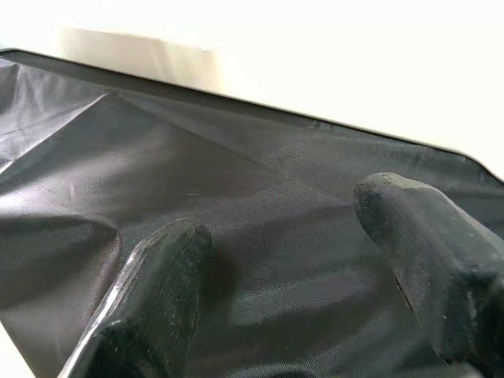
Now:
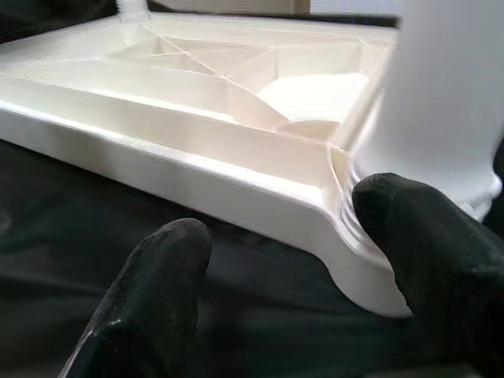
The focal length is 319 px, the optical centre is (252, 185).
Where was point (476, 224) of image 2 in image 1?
on the gripper
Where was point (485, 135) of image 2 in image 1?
out of view
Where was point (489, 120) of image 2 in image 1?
out of view
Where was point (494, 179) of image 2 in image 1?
out of view
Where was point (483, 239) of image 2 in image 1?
on the gripper
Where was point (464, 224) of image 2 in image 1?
on the gripper
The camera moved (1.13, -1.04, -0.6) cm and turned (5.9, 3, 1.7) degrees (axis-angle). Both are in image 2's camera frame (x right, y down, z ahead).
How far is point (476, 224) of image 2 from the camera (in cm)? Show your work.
In image 1: it moves with the camera, so can't triangulate
Depth by eye: about 6.6 cm
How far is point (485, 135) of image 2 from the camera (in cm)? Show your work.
In image 1: out of view, so can't triangulate
Depth by eye: about 8.3 cm
